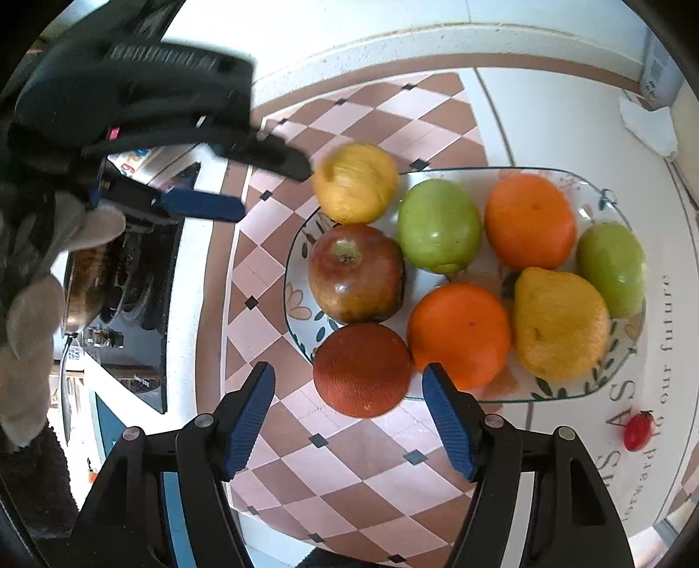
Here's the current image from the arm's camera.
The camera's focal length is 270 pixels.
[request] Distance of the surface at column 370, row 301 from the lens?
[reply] 6.0 in
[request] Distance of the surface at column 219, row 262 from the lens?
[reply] 11.4 in
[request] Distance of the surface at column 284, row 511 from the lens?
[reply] 8.2 in
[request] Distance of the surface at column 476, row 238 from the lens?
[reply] 5.6 in
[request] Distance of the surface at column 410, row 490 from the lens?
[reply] 6.7 in
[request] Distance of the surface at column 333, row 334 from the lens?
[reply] 5.7 in
